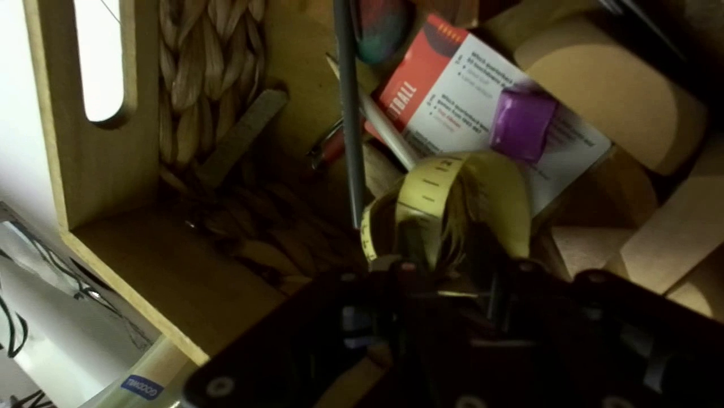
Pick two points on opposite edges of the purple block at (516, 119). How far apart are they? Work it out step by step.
Real size ≈ 2.2 cm
Opposite edges: (494, 112), (550, 132)
Size in pixels = √((550 - 494)² + (132 - 112)²) = 59 px
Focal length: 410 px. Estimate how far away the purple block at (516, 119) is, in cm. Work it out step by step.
Distance = focal length × real size / size in pixels = 410 × 2.2 / 59 = 15.3 cm
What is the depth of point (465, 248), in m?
0.174
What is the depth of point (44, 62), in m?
0.152
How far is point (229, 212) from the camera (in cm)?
22.4
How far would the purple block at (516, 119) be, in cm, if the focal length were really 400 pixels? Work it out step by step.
Distance = focal length × real size / size in pixels = 400 × 2.2 / 59 = 14.9 cm
